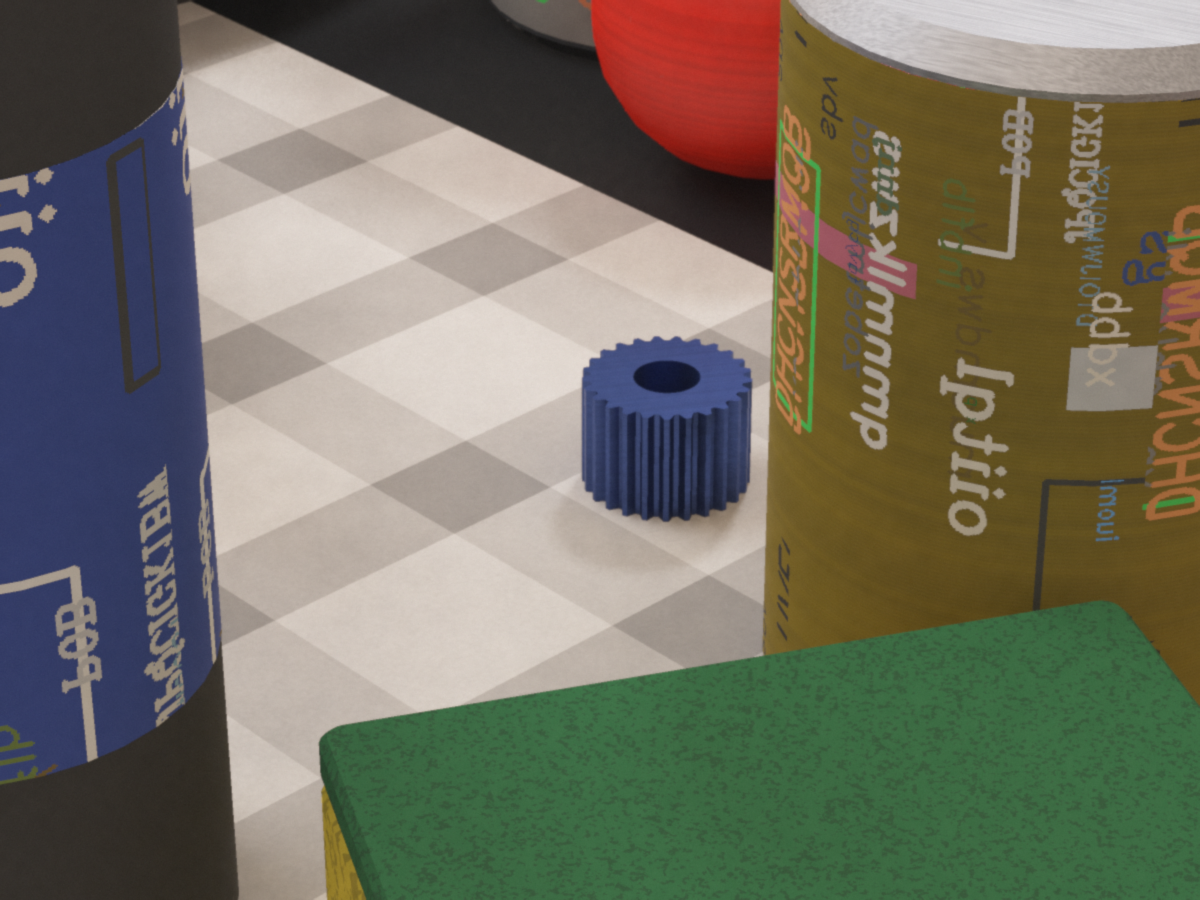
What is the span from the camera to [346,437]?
0.531 meters

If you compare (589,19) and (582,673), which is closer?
(582,673)

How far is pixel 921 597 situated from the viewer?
429 mm

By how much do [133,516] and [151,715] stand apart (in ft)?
0.090

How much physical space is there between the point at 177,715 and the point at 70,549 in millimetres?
32

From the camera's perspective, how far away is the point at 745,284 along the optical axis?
1.887 feet

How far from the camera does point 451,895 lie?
365 millimetres

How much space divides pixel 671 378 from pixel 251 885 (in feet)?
0.398

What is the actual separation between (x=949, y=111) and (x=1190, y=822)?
0.087 m

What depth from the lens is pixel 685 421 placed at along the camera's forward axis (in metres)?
0.500

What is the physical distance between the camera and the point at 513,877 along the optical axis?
0.367 metres

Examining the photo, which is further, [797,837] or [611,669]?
[611,669]

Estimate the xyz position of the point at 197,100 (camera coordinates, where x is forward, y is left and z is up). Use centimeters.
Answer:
(64.0, 7.7, 6.6)

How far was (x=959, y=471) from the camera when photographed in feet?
1.368

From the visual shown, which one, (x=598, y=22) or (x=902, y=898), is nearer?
(x=902, y=898)

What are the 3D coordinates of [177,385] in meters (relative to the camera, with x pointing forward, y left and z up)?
(0.380, 0.048, 0.007)

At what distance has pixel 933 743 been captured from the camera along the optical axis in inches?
15.31
